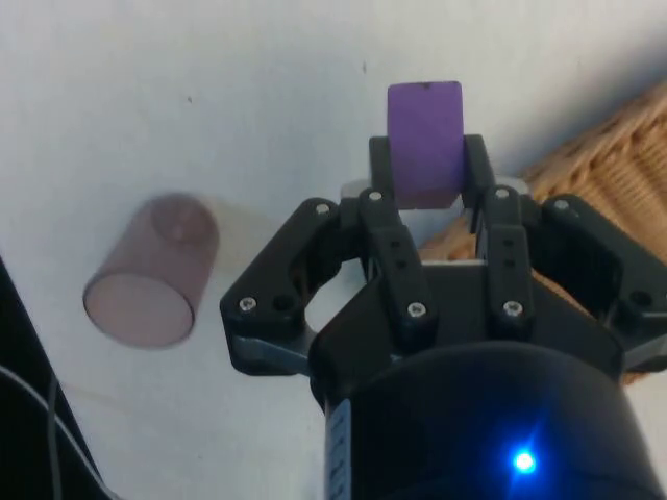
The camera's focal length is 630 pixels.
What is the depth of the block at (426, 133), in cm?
21.5
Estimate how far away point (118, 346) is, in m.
0.567
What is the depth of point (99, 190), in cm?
45.9
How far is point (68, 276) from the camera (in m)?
0.516
